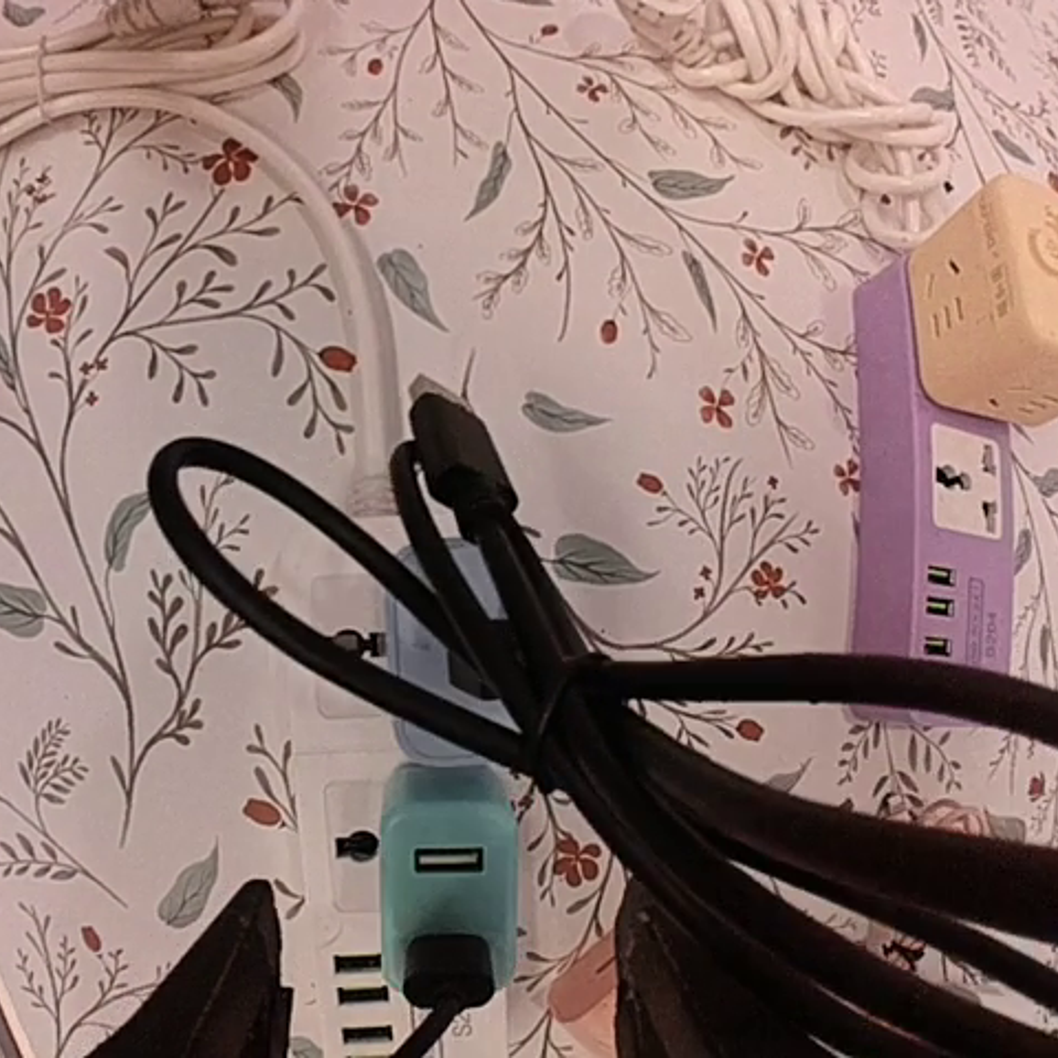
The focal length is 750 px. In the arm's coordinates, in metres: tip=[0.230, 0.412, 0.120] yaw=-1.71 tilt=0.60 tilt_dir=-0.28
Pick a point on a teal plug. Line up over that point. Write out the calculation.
Teal plug: pixel (446, 821)
Going straight down, the gripper lands at: (427, 847)
Offset right in the picture: about 0.004 m
Offset up in the picture: about 0.005 m
Picture right, in the arm's axes = (cos(yaw), sin(yaw)) = (cos(-1.71), sin(-1.71)) = (-0.139, -0.990)
Picture up, in the arm's axes = (-sin(yaw), cos(yaw)) = (0.990, -0.139)
Move = offset right * picture right + offset up * picture up = 0.004 * (-0.139, -0.990) + 0.005 * (0.990, -0.139) = (0.004, -0.005) m
Goal = tip + move = (0.230, 0.412) + (0.004, -0.005) = (0.234, 0.407) m
Length of the move = sqrt(0.004^2 + (-0.005)^2) = 0.006 m
Lined up before moving (within 0.02 m)? 0.006 < 0.02, so yes
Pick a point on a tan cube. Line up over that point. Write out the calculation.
Tan cube: pixel (1023, 298)
Going straight down, the gripper lands at: (427, 847)
Offset right in the picture: about 0.159 m
Offset up in the picture: about 0.115 m
Picture right, in the arm's axes = (cos(yaw), sin(yaw)) = (cos(-1.71), sin(-1.71)) = (-0.139, -0.990)
Picture up, in the arm's axes = (-sin(yaw), cos(yaw)) = (0.990, -0.139)
Move = offset right * picture right + offset up * picture up = 0.159 * (-0.139, -0.990) + 0.115 * (0.990, -0.139) = (0.092, -0.173) m
Goal = tip + move = (0.230, 0.412) + (0.092, -0.173) = (0.322, 0.239) m
Length of the move = sqrt(0.092^2 + (-0.173)^2) = 0.196 m
Lined up before moving (within 0.02 m)? 0.196 >= 0.02, so no
